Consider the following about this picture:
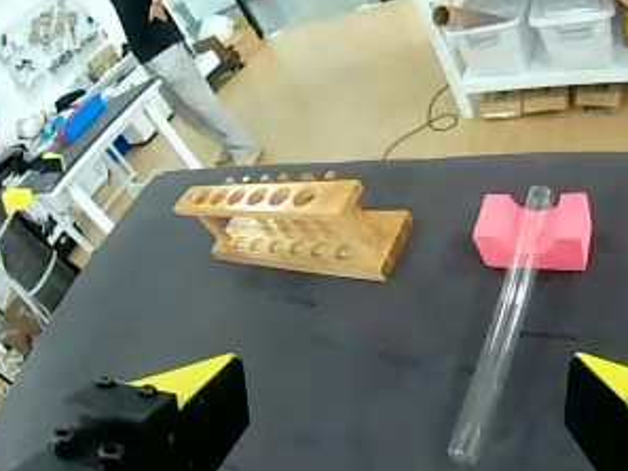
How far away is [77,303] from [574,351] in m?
0.712

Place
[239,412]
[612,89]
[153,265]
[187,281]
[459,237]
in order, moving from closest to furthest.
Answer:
[239,412] < [459,237] < [187,281] < [153,265] < [612,89]

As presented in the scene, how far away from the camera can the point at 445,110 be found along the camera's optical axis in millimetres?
1879

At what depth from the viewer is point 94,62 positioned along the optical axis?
13.240 ft

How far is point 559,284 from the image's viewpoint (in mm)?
281

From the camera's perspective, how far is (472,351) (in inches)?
11.35

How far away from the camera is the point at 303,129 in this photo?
97.17 inches

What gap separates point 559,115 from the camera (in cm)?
145.5

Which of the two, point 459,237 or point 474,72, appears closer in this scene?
point 459,237

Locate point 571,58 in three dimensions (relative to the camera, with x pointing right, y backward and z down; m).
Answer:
(0.870, -1.272, -0.621)

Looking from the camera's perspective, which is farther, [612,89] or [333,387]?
[612,89]

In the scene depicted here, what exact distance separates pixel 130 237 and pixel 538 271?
2.069ft

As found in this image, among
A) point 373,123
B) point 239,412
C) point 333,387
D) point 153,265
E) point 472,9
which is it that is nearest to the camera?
point 239,412

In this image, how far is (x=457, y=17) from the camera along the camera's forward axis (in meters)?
1.389

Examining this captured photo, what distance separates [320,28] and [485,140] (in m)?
2.629

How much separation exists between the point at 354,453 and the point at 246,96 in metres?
3.396

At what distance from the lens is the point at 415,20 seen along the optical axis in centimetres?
279.6

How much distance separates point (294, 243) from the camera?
0.444 meters

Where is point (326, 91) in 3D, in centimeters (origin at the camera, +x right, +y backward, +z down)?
(5.7, -266.0, -87.9)

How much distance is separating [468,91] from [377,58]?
1.154 metres

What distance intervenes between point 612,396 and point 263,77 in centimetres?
371.9

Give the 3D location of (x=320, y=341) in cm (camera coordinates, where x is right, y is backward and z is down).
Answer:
(0.3, -36.8, 8.8)

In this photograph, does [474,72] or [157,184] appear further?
[474,72]
